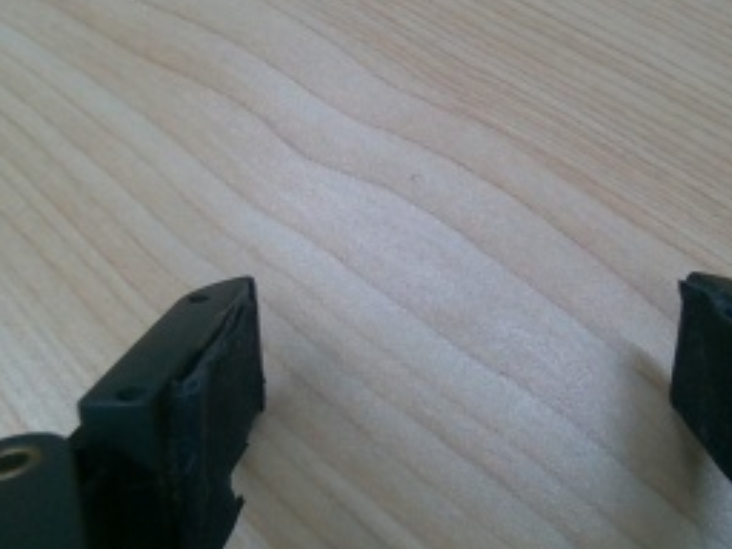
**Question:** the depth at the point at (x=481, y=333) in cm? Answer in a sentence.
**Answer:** It's about 11.0 cm away.

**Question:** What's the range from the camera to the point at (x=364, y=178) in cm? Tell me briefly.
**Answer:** Roughly 12.8 cm from the viewpoint.

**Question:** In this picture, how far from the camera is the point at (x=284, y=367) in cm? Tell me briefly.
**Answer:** About 10.9 cm from the camera.

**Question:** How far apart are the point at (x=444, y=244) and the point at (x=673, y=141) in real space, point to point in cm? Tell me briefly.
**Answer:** Somewhere around 5.6 cm.

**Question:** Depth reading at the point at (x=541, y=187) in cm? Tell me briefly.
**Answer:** Looks like 12.4 cm.

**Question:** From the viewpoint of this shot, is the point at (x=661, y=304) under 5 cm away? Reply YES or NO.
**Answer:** NO

